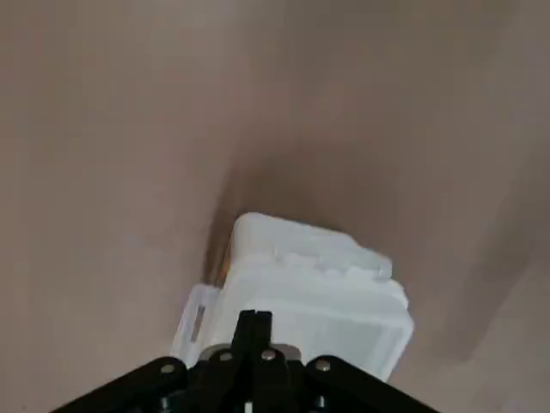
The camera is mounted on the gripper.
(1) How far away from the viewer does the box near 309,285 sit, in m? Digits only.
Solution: 0.236
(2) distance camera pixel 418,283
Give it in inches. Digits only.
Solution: 15.9
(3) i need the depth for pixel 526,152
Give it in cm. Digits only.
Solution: 35.3
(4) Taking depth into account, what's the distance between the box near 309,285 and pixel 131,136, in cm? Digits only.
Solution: 20.4
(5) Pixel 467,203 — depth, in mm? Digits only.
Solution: 369
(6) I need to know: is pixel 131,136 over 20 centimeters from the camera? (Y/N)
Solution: Y
